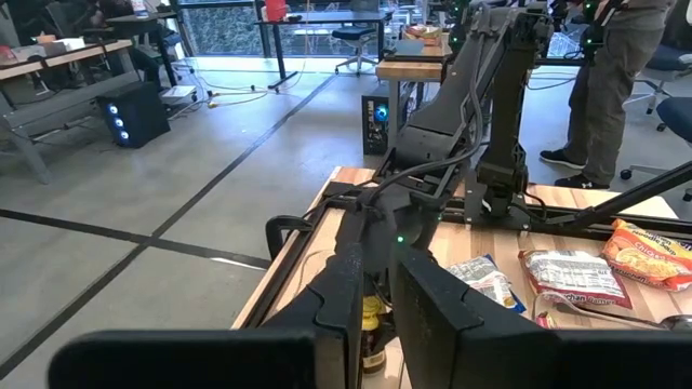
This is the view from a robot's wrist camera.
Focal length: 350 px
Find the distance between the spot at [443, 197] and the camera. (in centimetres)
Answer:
Approximately 34.5cm
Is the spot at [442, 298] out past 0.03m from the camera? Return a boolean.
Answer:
True
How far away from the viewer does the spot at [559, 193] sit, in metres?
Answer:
Approximately 0.804m
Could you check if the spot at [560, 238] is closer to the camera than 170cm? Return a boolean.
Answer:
True
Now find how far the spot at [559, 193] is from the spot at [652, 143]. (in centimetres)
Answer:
Approximately 269.2cm
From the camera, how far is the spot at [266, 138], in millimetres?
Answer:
Approximately 3246mm
